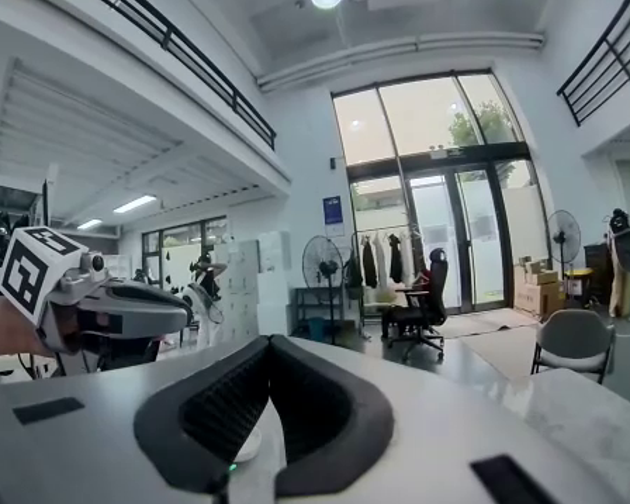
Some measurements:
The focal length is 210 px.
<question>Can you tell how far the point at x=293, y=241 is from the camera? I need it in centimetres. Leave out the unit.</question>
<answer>355.2</answer>
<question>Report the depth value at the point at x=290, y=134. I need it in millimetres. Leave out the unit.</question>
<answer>3615</answer>
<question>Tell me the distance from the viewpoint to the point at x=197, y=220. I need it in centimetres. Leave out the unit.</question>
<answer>413.4</answer>
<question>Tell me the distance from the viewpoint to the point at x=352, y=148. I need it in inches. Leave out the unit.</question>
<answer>143.3</answer>
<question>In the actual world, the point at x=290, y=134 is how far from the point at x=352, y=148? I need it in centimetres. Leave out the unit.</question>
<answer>117.6</answer>
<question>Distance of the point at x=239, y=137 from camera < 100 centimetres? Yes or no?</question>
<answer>no</answer>
